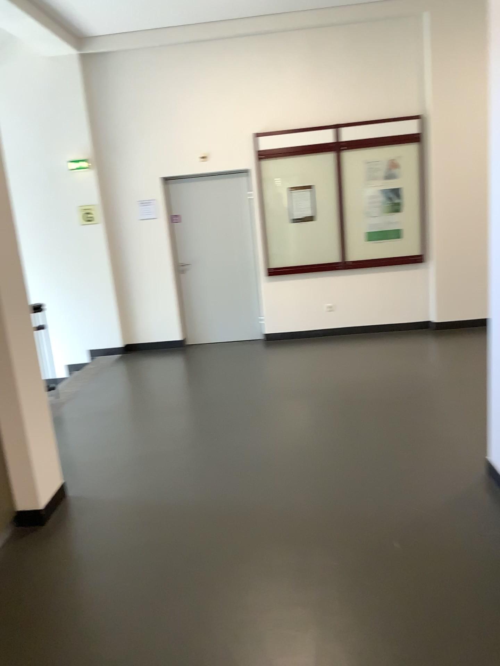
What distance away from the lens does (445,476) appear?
124 inches

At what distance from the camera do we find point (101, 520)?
300 centimetres

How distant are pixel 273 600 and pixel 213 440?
5.70 feet

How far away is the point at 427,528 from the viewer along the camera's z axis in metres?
2.67

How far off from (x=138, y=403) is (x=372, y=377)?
2.09 metres

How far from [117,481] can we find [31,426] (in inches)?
28.0

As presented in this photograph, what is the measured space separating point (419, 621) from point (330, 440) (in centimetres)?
170

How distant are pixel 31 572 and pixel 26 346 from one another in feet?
3.63

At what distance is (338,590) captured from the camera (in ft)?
7.56

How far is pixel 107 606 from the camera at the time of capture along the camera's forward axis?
2340mm

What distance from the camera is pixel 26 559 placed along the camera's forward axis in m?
2.72

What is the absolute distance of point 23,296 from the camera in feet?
9.41

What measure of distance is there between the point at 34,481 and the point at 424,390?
3022 mm

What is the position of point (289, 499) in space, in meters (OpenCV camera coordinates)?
(0.22, 0.96, 3.05)

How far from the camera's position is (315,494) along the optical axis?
10.1ft

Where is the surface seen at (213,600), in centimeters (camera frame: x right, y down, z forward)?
(-15, 115, 231)

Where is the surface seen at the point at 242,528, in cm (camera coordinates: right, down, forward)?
(-3, 103, 282)

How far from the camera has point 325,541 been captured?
2645mm
